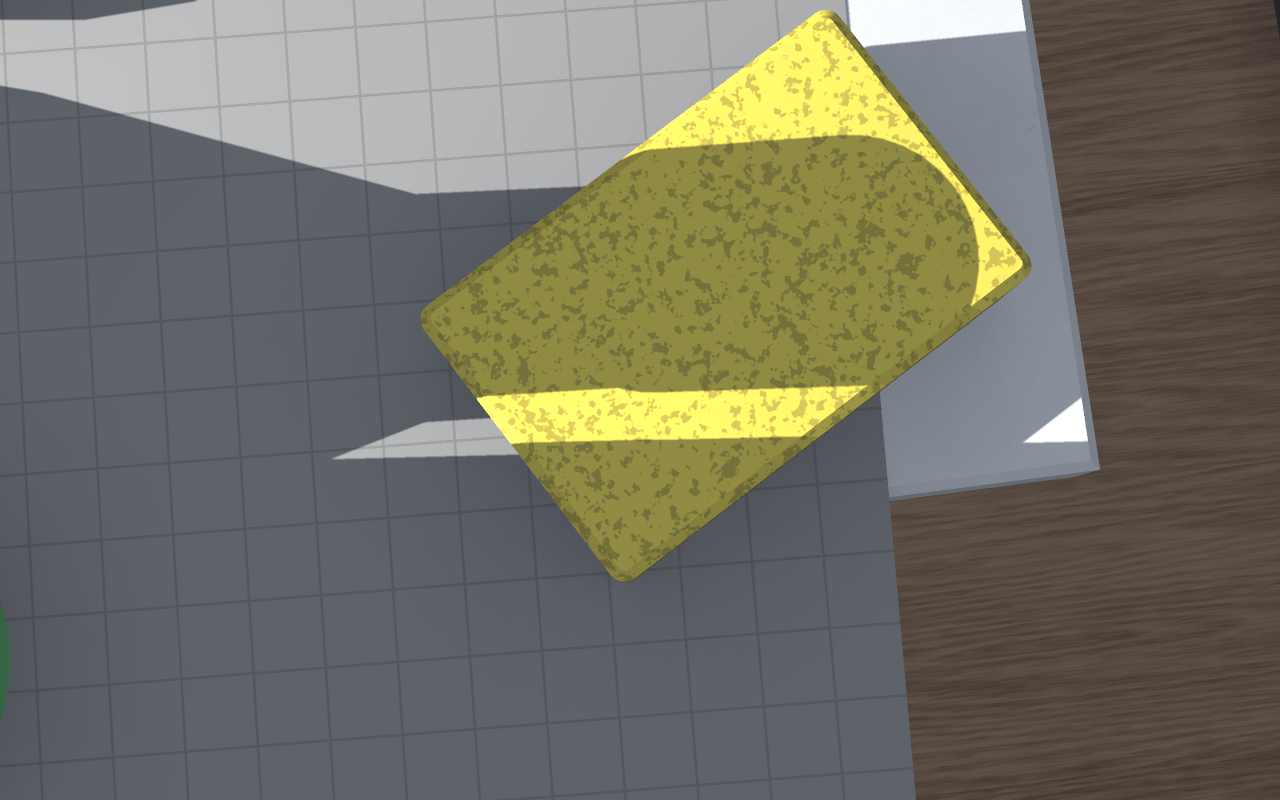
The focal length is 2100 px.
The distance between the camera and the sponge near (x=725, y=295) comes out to 38.5 cm.
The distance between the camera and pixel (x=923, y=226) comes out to 38.7 cm.
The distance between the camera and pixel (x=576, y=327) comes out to 38.5 cm.
